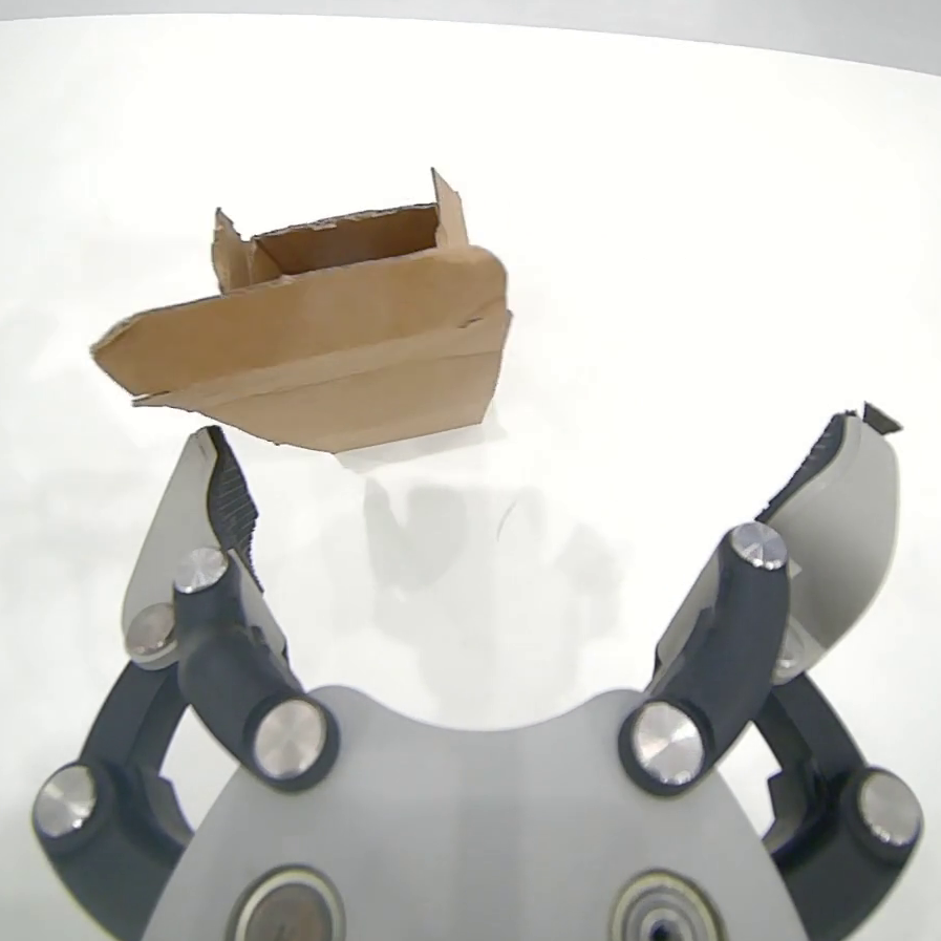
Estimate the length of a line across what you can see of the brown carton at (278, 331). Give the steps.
Real size ≈ 7.8 cm
Edges: (97, 363), (505, 292)
Size in the image = sqrt((505 - 97)^2 + (363 - 292)^2) = 414 px
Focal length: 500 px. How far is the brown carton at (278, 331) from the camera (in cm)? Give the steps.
Depth = focal length * real size / size in the image = 500 * 7.8 / 414 = 9.4 cm
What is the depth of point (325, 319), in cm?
9.8
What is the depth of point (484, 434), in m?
0.26
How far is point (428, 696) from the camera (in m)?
0.24
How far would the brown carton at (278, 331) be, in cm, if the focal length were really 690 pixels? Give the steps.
Depth = focal length * real size / size in the image = 690 * 7.8 / 414 = 13.0 cm
